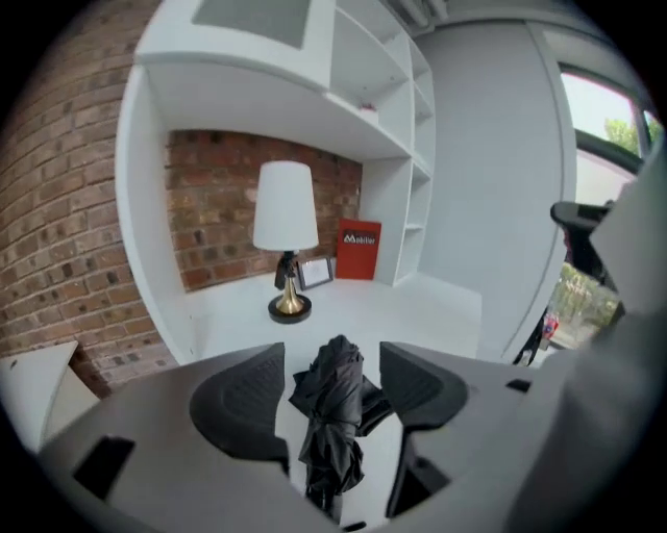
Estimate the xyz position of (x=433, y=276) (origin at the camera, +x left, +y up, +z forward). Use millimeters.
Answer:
(-552, -57, 781)

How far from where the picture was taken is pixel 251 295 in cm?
47.4

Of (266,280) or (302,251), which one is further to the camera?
(302,251)

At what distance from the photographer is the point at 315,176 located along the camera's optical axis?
583 millimetres

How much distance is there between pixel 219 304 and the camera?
41.0 cm

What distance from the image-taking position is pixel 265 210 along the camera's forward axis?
0.29 metres

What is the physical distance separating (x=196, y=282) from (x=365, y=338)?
1.775 feet

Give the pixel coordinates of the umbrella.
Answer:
(334,417)

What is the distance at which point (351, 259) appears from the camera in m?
0.66

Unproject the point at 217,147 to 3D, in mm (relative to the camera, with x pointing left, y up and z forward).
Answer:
(336, 347, 330)

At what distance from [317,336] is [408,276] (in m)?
0.58

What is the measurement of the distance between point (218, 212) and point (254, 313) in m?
0.33

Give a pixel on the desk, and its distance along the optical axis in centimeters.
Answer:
(438, 303), 54.3 centimeters

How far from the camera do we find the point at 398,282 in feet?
2.26

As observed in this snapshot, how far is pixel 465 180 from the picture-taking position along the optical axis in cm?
56.5

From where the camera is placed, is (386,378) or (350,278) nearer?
(386,378)

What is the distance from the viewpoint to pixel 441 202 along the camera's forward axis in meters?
0.67

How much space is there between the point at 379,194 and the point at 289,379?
2.237 feet

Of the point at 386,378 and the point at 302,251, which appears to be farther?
the point at 302,251
